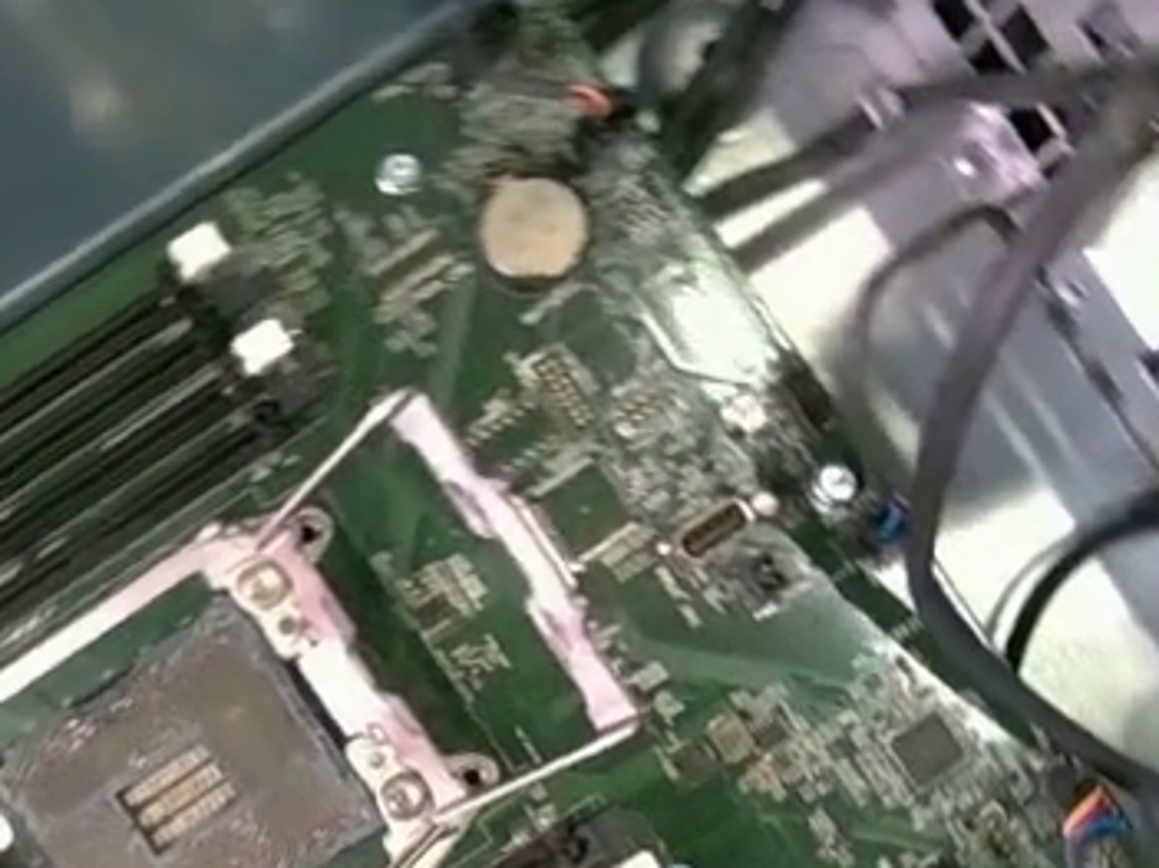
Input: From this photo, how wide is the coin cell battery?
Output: 2.1 centimeters.
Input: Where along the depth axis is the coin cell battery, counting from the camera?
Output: 24.0 centimeters.
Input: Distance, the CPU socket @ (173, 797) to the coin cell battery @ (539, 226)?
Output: 12.5 centimeters.
